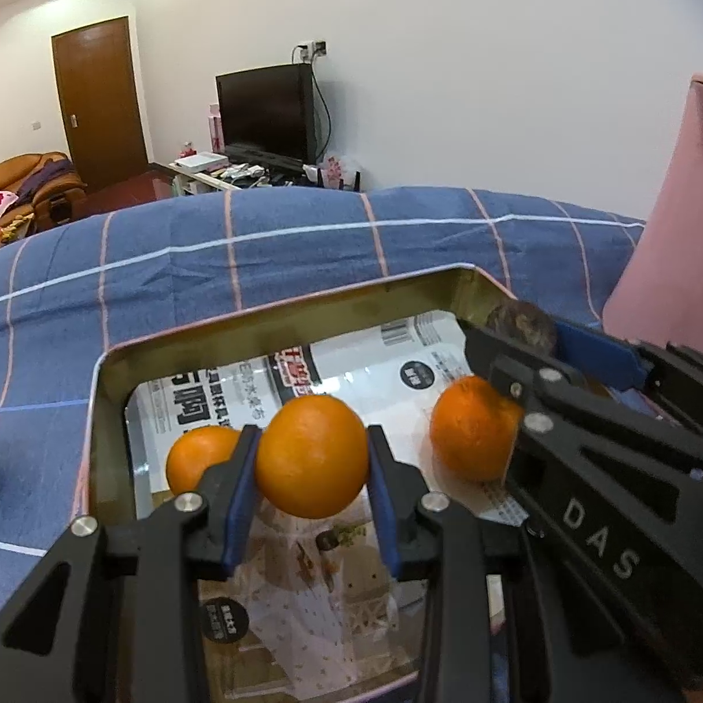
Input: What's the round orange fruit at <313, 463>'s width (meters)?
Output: 0.033 m.
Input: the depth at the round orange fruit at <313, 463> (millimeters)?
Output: 93 mm.
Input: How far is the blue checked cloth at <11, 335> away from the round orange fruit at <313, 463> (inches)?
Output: 9.7 in.
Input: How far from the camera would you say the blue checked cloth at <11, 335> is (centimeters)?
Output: 19.1 cm.
